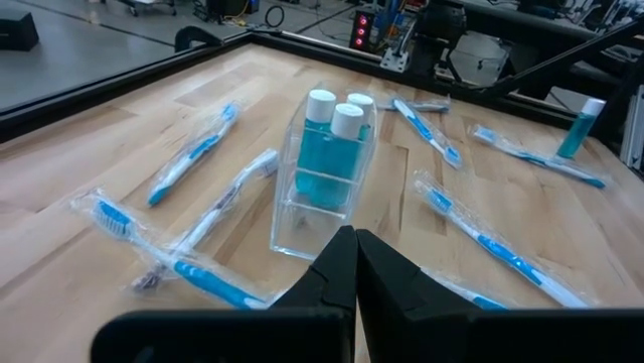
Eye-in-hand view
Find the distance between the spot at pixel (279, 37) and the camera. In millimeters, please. 663 millimeters
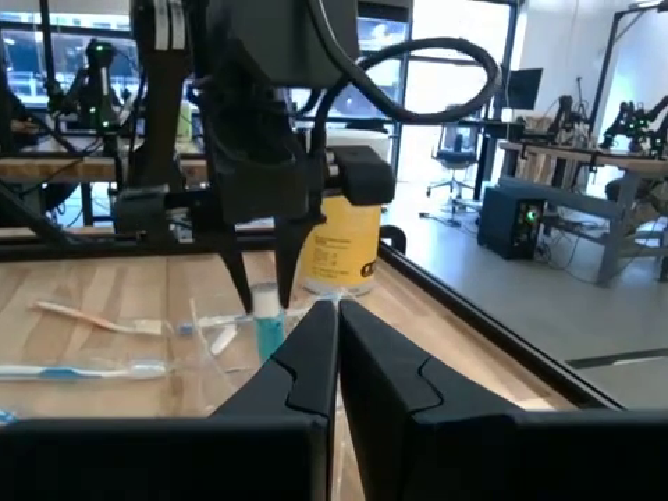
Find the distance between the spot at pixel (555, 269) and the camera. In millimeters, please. 3349 millimeters
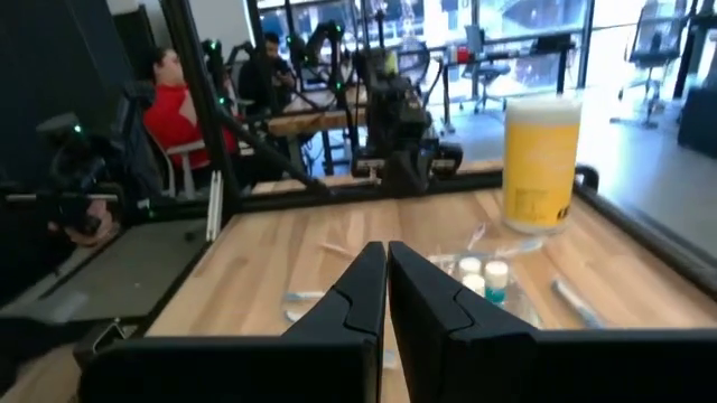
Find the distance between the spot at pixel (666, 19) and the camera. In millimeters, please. 3600 millimeters
